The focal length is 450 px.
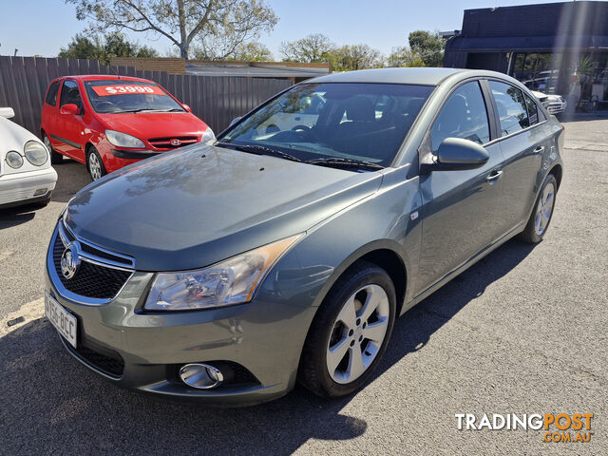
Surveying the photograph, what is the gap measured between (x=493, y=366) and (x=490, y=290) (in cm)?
104

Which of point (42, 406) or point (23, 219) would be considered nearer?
point (42, 406)

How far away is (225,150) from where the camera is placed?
3.04m

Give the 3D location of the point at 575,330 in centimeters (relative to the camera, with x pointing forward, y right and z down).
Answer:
(295, 179, 68)

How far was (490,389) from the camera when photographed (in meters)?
2.37

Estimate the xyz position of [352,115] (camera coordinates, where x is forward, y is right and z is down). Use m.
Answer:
(2.94, 0.32, -0.74)

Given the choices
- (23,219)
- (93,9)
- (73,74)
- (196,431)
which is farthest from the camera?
(93,9)

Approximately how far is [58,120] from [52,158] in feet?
3.05

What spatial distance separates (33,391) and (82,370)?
0.78ft

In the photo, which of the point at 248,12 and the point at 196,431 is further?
the point at 248,12

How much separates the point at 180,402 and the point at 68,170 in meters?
6.73

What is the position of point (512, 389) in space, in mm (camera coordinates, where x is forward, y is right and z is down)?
(2383, 1113, 859)

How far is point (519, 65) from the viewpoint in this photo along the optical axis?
2595 cm

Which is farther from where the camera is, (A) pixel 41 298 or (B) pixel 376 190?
(A) pixel 41 298

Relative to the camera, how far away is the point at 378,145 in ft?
8.51

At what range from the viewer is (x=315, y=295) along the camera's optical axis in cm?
190

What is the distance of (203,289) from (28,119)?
8.93m

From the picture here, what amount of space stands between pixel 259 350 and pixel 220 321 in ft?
0.71

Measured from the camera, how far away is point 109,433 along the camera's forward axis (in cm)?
201

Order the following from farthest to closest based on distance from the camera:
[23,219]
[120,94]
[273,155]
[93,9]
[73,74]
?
[93,9]
[73,74]
[120,94]
[23,219]
[273,155]

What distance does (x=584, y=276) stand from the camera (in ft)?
12.3

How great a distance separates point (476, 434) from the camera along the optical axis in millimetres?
2076

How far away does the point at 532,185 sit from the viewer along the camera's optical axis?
382cm
